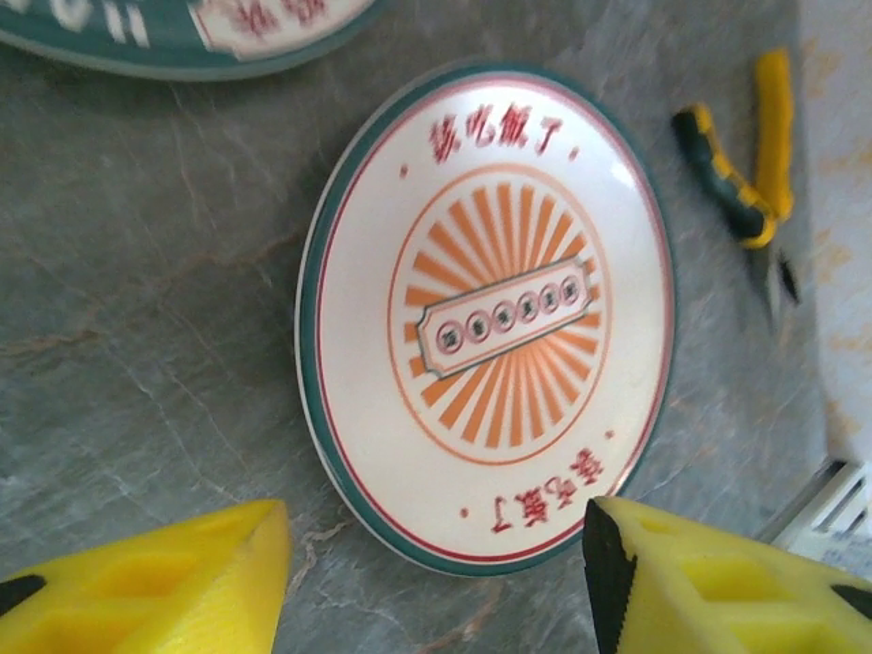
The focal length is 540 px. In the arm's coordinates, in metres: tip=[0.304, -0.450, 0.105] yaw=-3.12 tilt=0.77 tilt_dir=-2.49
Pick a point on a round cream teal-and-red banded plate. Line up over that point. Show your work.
Round cream teal-and-red banded plate: at (485, 296)
Where the gripper would land: (271, 442)
Offset right in the picture ≈ 0.076 m
Offset up in the picture ≈ 0.043 m
Picture right, in the arm's axes = (cos(yaw), sin(yaw)) = (cos(-3.12), sin(-3.12)) = (-1.000, -0.022)
Picture up, in the arm's axes = (-sin(yaw), cos(yaw)) = (0.022, -1.000)
Move = offset right × picture right + offset up × picture up = 0.076 × (-1.000, -0.022) + 0.043 × (0.022, -1.000) = (-0.075, -0.045) m
Goal = tip + move = (0.304, -0.450) + (-0.075, -0.045) = (0.229, -0.495) m
Distance to move = √((-0.075)² + (-0.045)²) = 0.087 m
Lined up already (within 0.02 m)? 0.087 ≥ 0.02, so no
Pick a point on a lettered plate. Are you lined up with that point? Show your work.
Lettered plate: at (158, 40)
Where the gripper would land: (271, 442)
Offset right in the picture ≈ -0.031 m
Offset up in the picture ≈ 0.103 m
Picture right, in the arm's axes = (cos(yaw), sin(yaw)) = (cos(-3.12), sin(-3.12)) = (-1.000, -0.022)
Picture up, in the arm's axes = (-sin(yaw), cos(yaw)) = (0.022, -1.000)
Move = offset right × picture right + offset up × picture up = -0.031 × (-1.000, -0.022) + 0.103 × (0.022, -1.000) = (0.033, -0.102) m
Goal = tip + move = (0.304, -0.450) + (0.033, -0.102) = (0.337, -0.552) m
Distance to move = √(0.033² + (-0.102)²) = 0.107 m
Lined up (within 0.02 m)? 0.107 ≥ 0.02, so no
